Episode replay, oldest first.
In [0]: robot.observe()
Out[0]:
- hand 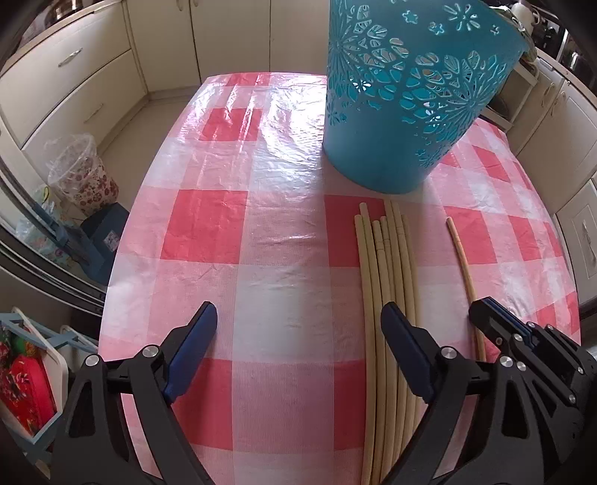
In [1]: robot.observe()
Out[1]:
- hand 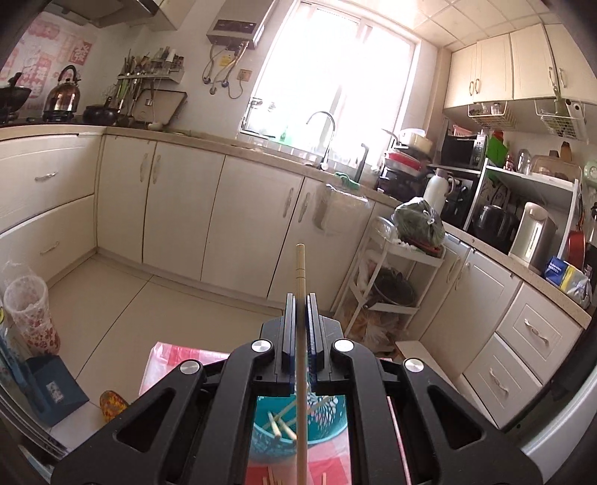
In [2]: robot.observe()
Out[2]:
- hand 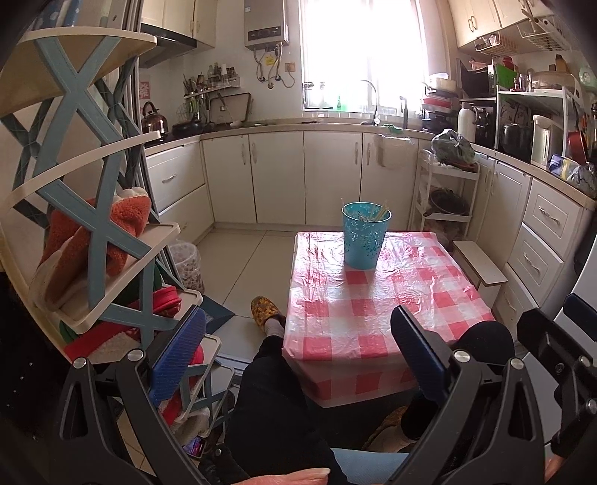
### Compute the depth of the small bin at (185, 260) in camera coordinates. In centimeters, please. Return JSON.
{"answer_cm": 100.0}

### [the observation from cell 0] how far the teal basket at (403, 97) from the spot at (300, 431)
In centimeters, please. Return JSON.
{"answer_cm": 18.6}

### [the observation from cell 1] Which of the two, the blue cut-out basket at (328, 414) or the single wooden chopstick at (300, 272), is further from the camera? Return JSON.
{"answer": "blue cut-out basket"}

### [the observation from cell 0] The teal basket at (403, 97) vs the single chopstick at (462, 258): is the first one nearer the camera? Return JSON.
{"answer": true}

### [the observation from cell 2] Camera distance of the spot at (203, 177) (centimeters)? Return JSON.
{"answer_cm": 156.9}

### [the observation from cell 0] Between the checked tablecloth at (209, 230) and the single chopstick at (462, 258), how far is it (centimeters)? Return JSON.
{"answer_cm": 18.9}

